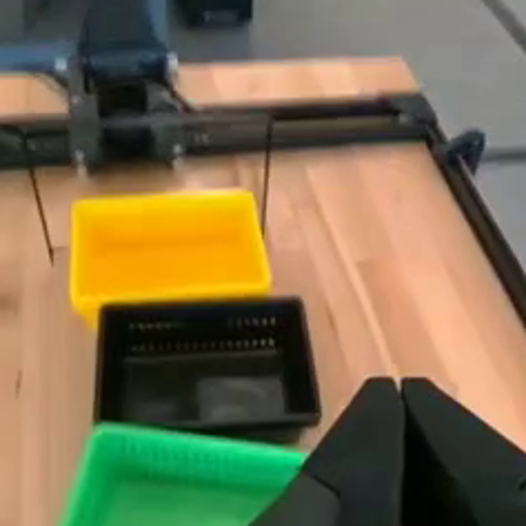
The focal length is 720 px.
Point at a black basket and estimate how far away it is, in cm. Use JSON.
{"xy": [203, 360], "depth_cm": 59.0}
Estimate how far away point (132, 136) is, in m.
0.807
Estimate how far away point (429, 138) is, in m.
0.896
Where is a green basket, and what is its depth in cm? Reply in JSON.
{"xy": [174, 489], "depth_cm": 52.2}
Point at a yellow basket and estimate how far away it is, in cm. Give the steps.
Pixel: (169, 247)
Endpoints: (71, 265), (259, 231)
Span in the image = sqrt((259 - 71)^2 + (265 - 231)^2) = 191 px
Actual span ≈ 15.5 cm
Distance = focal length * actual span / span in the image = 720 * 15.5 / 191 = 58.4 cm
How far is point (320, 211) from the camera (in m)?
0.801
